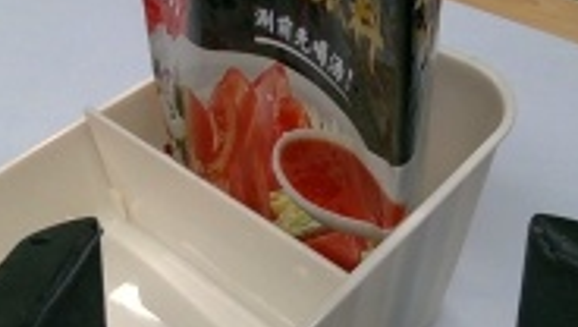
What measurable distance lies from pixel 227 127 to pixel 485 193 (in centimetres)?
13.0

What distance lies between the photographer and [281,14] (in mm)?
186

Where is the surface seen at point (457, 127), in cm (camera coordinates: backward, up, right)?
(-21.3, 1.1, 5.1)

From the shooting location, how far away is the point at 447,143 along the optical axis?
21.7 centimetres

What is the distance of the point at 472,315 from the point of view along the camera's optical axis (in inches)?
9.86

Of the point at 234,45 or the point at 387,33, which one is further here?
the point at 234,45

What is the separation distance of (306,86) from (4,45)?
10.71 inches

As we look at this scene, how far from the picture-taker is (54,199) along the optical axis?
0.256 meters

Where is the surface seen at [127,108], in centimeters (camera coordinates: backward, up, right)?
(-26.8, 2.1, -6.4)

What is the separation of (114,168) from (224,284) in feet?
0.203

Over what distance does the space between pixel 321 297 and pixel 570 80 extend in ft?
0.696

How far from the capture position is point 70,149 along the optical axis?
0.833 feet

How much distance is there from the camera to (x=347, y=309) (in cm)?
15.6

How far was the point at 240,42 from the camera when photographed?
0.661 ft

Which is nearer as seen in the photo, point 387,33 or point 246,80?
point 387,33

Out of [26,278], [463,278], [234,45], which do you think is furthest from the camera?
[463,278]

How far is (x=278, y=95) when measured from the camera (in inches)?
7.69

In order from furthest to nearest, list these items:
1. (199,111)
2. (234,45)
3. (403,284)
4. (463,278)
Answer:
(463,278)
(199,111)
(234,45)
(403,284)

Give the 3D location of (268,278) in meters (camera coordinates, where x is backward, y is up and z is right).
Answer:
(-0.227, -0.039, -0.007)

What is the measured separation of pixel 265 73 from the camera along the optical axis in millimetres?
198

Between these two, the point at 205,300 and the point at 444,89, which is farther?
the point at 205,300

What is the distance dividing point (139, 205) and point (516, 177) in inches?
6.39

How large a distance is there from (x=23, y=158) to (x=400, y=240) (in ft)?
0.481
